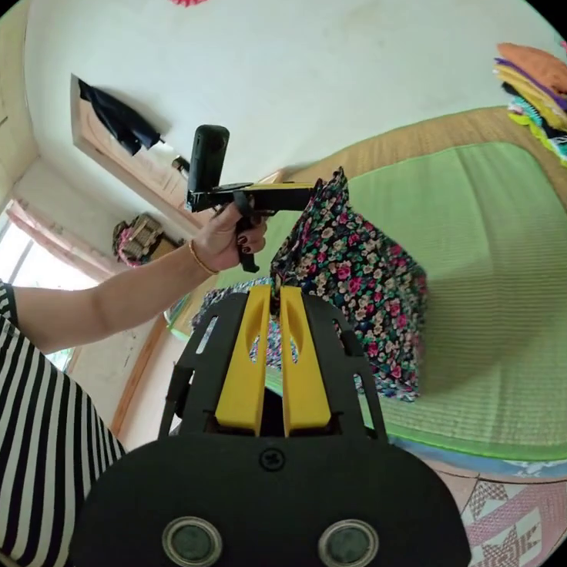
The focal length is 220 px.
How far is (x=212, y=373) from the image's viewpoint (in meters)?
0.07

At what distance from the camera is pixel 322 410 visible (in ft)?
0.20

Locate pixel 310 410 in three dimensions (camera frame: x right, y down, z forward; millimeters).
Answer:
(9, 39, 61)

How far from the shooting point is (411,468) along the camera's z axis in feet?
0.13

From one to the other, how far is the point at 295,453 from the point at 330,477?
1.1cm

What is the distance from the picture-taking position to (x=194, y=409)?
0.06 meters

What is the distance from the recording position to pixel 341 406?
6.2 cm

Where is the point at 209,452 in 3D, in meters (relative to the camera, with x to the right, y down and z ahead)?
(-0.018, 0.042, 0.042)

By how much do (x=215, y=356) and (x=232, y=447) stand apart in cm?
3.6

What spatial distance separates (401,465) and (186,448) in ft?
0.18

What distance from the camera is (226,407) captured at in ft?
0.20

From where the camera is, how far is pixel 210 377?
6.8cm

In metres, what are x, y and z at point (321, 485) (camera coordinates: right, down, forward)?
(0.010, 0.047, 0.037)

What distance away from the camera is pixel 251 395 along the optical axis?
0.06 metres

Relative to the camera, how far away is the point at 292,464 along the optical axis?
4.2cm

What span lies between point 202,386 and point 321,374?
0.135 feet
